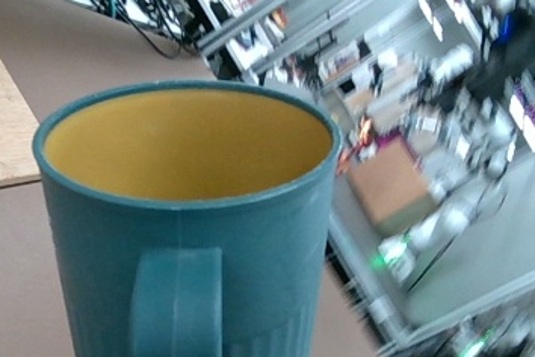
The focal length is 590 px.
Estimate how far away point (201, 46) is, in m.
1.581
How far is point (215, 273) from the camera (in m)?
0.117
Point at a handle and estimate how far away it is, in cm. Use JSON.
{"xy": [176, 307], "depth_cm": 11.2}
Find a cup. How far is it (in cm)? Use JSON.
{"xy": [189, 188], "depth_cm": 19.1}
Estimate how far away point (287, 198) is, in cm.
12.2
